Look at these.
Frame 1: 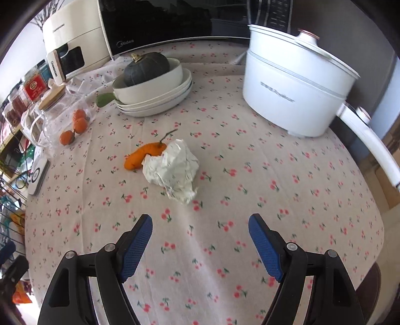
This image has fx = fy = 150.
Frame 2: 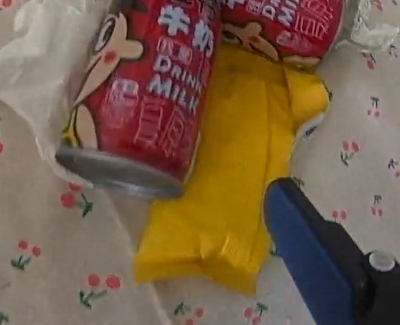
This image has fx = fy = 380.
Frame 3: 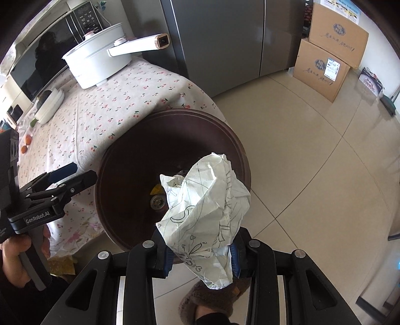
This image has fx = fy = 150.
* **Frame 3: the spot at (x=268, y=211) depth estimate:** 45.1 centimetres
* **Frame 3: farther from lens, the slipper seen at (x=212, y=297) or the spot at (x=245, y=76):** The spot at (x=245, y=76)
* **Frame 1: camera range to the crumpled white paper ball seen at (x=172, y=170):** 16.2 centimetres
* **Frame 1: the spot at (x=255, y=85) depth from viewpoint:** 22.9 centimetres
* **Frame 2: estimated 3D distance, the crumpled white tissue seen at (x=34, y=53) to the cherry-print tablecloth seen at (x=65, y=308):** 10.6 centimetres
